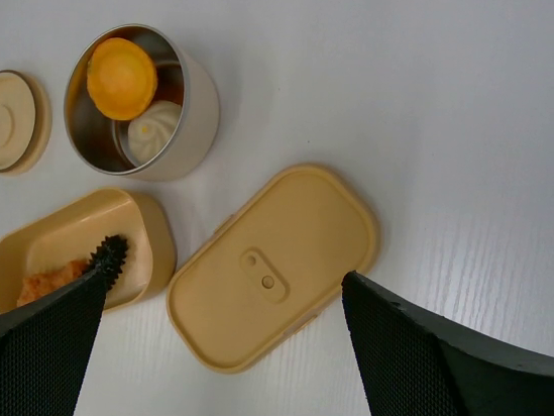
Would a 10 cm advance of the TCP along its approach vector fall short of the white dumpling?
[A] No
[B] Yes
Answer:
B
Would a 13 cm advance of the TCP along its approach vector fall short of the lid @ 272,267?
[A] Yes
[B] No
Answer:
B
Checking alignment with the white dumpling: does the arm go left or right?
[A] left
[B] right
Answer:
A
